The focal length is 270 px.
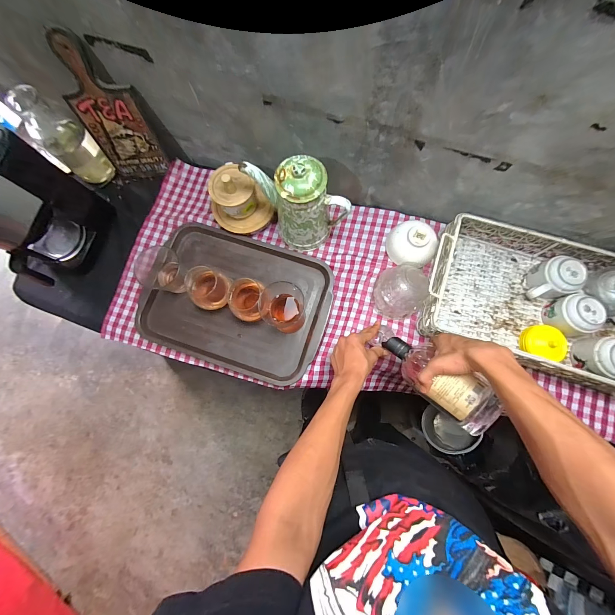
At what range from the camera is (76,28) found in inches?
18.21

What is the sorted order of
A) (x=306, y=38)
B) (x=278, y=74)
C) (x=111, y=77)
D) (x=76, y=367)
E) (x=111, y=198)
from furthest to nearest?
(x=76, y=367), (x=111, y=198), (x=111, y=77), (x=278, y=74), (x=306, y=38)

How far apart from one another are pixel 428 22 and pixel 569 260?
49.5 centimetres

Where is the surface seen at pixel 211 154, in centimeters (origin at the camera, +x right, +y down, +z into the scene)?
(-23.8, -38.0, 67.8)

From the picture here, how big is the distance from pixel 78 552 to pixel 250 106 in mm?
1640

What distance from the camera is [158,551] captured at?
43.11 inches

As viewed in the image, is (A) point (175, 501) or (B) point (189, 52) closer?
(B) point (189, 52)

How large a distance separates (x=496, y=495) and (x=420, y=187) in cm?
86.8

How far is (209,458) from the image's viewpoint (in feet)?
3.917

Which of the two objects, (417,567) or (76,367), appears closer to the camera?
(417,567)

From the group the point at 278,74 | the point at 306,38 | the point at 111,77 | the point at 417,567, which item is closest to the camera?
the point at 417,567

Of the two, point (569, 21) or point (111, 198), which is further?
point (111, 198)

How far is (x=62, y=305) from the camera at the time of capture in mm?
664

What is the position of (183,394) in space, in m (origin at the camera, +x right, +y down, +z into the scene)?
(-0.573, 0.402, 1.261)

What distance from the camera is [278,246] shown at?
67.3 centimetres

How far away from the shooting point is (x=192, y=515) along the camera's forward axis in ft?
3.735

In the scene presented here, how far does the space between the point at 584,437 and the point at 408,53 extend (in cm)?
48.6

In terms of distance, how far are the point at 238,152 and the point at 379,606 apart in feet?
2.542

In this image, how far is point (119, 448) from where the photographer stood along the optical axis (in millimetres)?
1190

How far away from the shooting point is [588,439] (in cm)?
27.4

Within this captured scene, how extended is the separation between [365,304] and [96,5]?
669 mm

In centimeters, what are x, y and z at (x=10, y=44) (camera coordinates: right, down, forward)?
(-61.0, -54.0, 55.9)

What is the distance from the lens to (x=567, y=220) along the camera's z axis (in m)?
0.522
